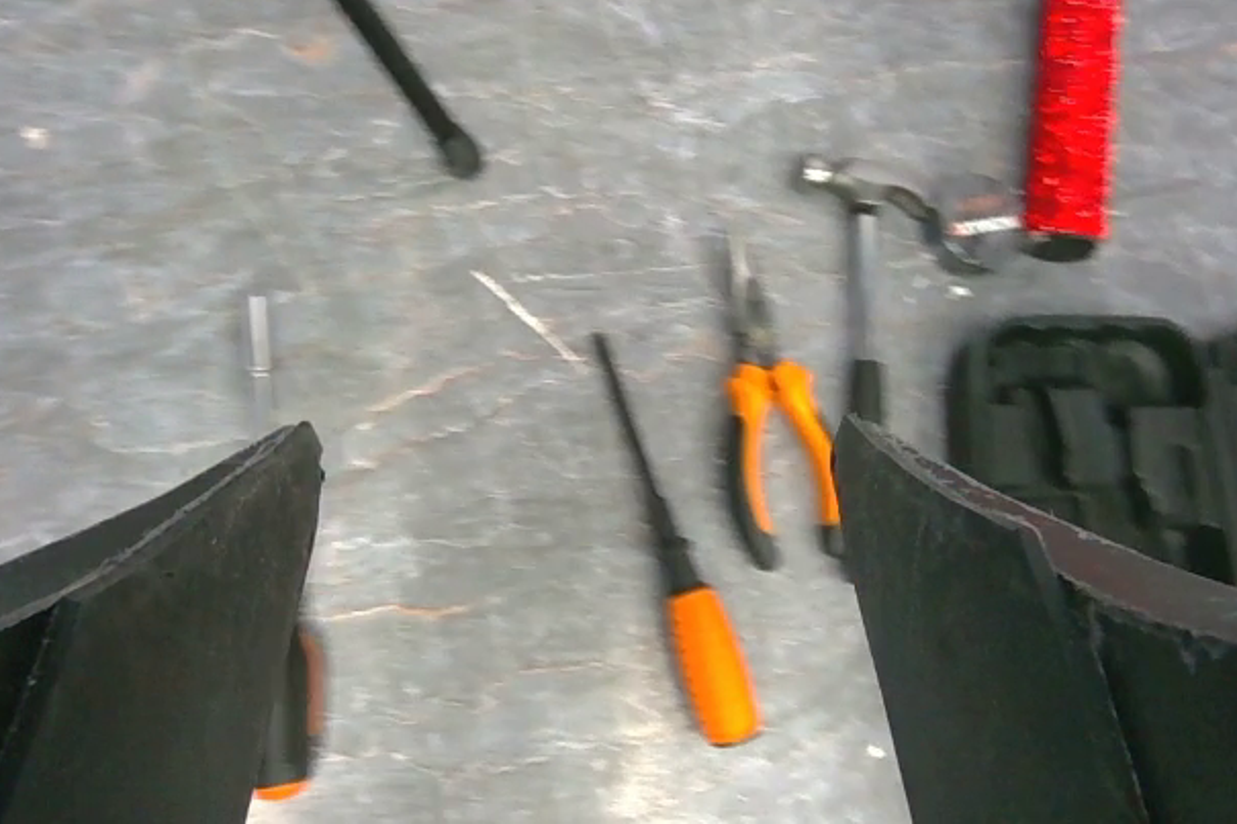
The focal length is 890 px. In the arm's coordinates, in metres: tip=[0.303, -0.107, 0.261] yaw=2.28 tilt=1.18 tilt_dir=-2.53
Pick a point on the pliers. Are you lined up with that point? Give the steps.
Pliers: at (771, 383)
Where the gripper would land if lowered vertically: (458, 539)
Gap right in the picture ≈ 0.143 m
Gap up in the picture ≈ 0.071 m
Picture right, in the arm's axes = (cos(yaw), sin(yaw)) = (cos(2.28), sin(2.28)) = (-0.651, 0.759)
Picture up, in the arm's axes = (-sin(yaw), cos(yaw)) = (-0.759, -0.651)
Move = gap right × picture right + gap up × picture up = 0.143 × (-0.651, 0.759) + 0.071 × (-0.759, -0.651) = (-0.147, 0.062) m
Goal = tip + move = (0.303, -0.107) + (-0.147, 0.062) = (0.156, -0.045) m
Distance to move = √((-0.147)² + 0.062²) = 0.160 m
Lined up (within 0.02 m)? 0.160 ≥ 0.02, so no
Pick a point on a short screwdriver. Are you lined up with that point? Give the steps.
Short screwdriver: at (706, 645)
Where the gripper would land if lowered vertically: (458, 539)
Gap right in the picture ≈ 0.104 m
Gap up in the picture ≈ -0.045 m
Picture right, in the arm's axes = (cos(yaw), sin(yaw)) = (cos(2.28), sin(2.28)) = (-0.651, 0.759)
Picture up, in the arm's axes = (-sin(yaw), cos(yaw)) = (-0.759, -0.651)
Move = gap right × picture right + gap up × picture up = 0.104 × (-0.651, 0.759) + (-0.045) × (-0.759, -0.651) = (-0.034, 0.108) m
Goal = tip + move = (0.303, -0.107) + (-0.034, 0.108) = (0.269, 0.001) m
Distance to move = √((-0.034)² + 0.108²) = 0.113 m
Lined up (within 0.02 m)? 0.113 ≥ 0.02, so no
